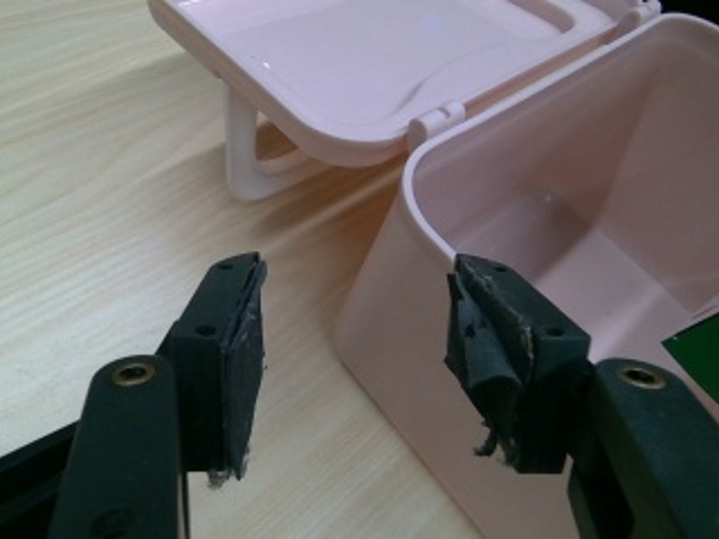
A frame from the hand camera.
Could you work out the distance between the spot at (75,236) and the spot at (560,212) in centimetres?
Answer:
30.4
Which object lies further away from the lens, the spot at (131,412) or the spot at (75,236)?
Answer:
spot at (75,236)
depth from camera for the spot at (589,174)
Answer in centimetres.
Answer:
32.5
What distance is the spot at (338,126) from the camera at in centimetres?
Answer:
16.9
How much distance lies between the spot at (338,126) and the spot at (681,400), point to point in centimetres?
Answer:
13.1
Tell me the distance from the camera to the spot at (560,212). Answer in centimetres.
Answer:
34.4
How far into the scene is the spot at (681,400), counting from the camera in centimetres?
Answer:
6.8
